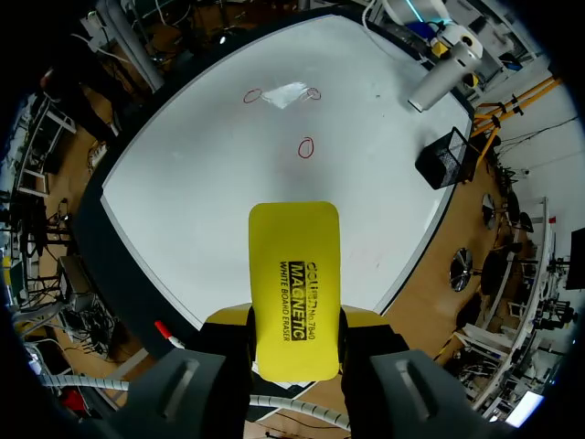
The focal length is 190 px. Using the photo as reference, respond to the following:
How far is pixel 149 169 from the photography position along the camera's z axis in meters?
0.271

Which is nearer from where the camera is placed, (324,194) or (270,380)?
(270,380)

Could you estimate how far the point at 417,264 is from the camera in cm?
30.4

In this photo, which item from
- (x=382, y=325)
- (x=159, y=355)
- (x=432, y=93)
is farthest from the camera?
(x=159, y=355)

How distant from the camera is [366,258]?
29.2 cm

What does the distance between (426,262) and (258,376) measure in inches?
52.35

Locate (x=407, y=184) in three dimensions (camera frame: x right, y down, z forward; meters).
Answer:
(0.203, -0.073, 0.309)

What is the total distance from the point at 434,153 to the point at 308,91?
0.868 ft

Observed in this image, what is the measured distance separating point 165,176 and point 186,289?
0.195 meters

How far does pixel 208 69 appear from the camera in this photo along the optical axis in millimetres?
293

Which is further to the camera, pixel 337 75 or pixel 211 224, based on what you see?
pixel 337 75

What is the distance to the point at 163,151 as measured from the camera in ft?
0.904

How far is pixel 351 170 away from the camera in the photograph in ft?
0.985

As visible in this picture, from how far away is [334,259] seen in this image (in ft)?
0.298

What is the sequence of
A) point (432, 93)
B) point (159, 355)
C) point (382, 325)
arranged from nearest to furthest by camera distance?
point (382, 325) → point (432, 93) → point (159, 355)

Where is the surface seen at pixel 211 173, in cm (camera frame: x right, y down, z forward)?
(-13.8, -8.1, 28.1)

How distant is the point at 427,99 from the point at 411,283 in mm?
1221

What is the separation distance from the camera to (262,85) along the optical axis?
0.300 meters

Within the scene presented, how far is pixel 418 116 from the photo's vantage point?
1.071ft

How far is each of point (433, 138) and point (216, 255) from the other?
0.501m

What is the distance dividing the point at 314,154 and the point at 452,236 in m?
1.514

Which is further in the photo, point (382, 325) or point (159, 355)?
point (159, 355)

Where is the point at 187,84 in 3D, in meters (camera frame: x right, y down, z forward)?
(-0.238, -0.304, 0.287)
